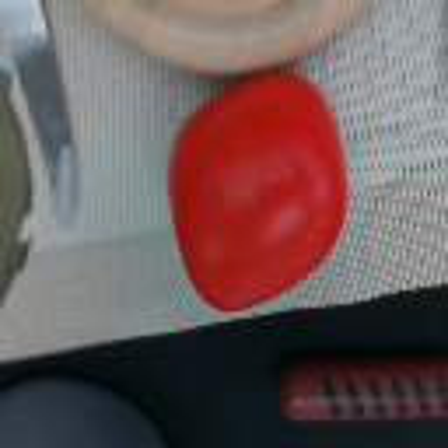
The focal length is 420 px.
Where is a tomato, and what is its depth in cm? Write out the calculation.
Pixel: (260, 190)
Edge pixels: (173, 218), (346, 161)
Size in pixels = √((346 − 173)² + (218 − 161)²) = 182 px
True size ≈ 5.4 cm
Distance from the camera = focal length × true size / size in pixels = 420 × 5.4 / 182 = 12.5 cm
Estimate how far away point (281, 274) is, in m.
0.13
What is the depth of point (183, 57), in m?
0.12
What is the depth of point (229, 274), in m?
0.13
